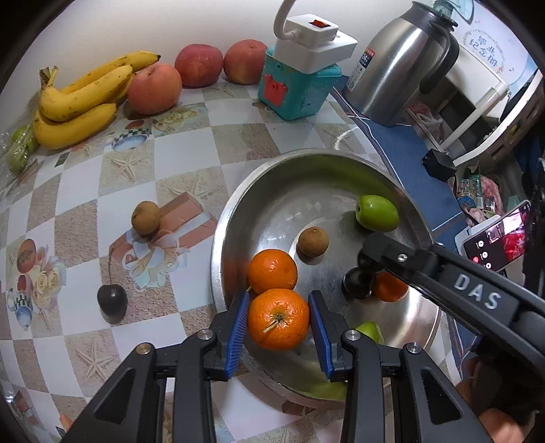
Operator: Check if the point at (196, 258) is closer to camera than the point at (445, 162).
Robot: Yep
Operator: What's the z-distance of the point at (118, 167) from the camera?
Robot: Approx. 6.4 in
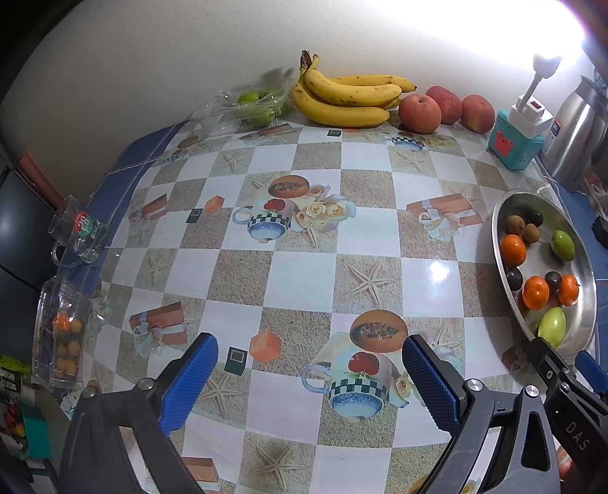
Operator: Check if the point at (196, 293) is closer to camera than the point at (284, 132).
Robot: Yep
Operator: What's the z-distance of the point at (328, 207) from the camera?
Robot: Approx. 10.2 in
